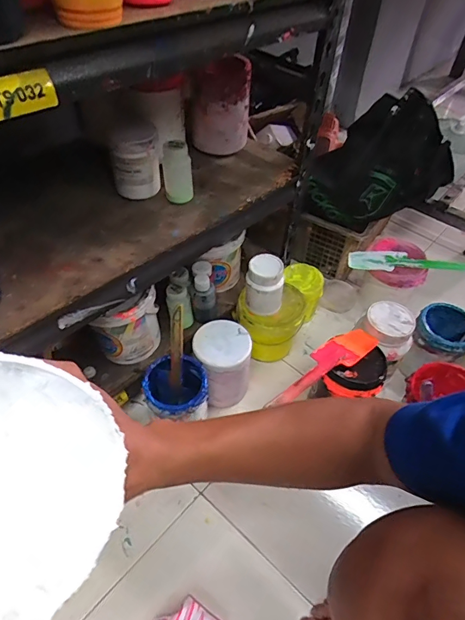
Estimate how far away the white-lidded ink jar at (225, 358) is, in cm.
73.5
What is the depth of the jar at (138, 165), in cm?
62.9
